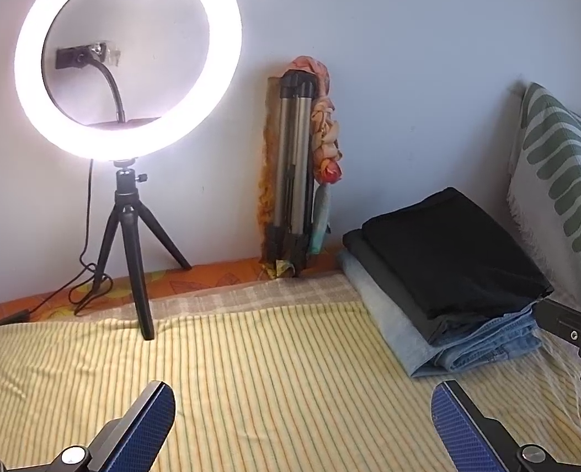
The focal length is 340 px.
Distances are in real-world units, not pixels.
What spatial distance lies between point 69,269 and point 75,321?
0.105 meters

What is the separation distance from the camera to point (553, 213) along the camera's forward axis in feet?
1.863

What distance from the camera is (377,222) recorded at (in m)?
0.527

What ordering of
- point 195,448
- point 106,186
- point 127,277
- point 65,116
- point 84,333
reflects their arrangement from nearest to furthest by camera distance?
point 195,448 < point 65,116 < point 84,333 < point 106,186 < point 127,277

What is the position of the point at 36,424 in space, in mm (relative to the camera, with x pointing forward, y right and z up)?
(229, -259, -173)

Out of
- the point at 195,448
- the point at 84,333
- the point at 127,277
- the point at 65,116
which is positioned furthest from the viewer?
the point at 127,277

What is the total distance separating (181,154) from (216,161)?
0.169 ft

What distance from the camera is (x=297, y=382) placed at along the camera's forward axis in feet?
1.044

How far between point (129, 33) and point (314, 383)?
0.472 m

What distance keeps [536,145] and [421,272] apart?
0.493m

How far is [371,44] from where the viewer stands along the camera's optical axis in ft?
1.538

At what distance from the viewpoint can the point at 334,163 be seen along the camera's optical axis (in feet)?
1.544

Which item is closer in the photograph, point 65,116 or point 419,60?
point 65,116

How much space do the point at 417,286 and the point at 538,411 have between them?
0.693ft

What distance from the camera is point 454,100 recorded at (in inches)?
22.33

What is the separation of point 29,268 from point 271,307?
0.390 m

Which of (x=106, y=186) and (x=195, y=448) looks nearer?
(x=195, y=448)

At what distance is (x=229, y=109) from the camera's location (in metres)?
0.447

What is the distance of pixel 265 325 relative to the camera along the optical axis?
39.9cm

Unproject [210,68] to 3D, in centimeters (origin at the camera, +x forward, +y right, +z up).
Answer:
(33.0, -8.6, 18.4)

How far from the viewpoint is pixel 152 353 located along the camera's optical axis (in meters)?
0.341

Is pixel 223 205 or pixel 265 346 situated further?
pixel 223 205

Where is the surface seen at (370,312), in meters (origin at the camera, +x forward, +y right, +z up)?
(0.425, 0.104, -0.099)
